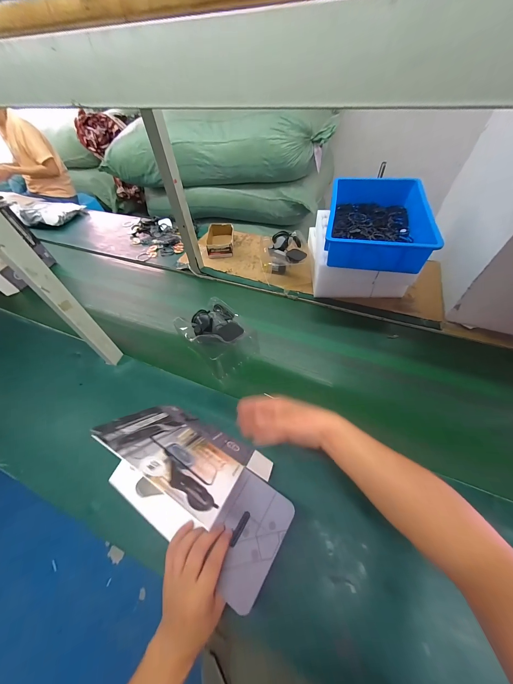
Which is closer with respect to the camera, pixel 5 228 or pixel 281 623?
pixel 5 228

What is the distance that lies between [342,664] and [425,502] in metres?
0.346

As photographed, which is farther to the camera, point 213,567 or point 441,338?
point 441,338

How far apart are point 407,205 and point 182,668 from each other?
120.5 centimetres

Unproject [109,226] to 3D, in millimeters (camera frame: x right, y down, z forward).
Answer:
(-744, -586, 1198)

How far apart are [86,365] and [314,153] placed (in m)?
1.560

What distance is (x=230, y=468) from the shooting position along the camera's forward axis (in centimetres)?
38.1

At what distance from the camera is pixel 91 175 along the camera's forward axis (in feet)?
6.381

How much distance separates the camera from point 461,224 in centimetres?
81.7

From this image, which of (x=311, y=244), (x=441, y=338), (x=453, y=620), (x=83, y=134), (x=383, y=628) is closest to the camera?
(x=453, y=620)

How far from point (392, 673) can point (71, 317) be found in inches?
33.67

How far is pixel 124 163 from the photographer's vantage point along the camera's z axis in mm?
1726

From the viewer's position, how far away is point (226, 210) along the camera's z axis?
179.9cm

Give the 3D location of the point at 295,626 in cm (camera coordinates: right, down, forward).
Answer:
(7.1, 51.6, 42.9)

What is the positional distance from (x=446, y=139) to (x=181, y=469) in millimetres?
1680

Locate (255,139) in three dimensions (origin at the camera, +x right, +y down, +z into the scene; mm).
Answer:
(-8, -1156, 1347)

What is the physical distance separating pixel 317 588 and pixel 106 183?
2.709 m

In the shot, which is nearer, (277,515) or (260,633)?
(277,515)

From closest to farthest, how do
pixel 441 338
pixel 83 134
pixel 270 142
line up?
pixel 441 338, pixel 270 142, pixel 83 134

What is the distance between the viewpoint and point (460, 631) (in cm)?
34.6

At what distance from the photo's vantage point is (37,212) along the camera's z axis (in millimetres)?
1258

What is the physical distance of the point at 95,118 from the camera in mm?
1829

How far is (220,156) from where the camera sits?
1.480 metres
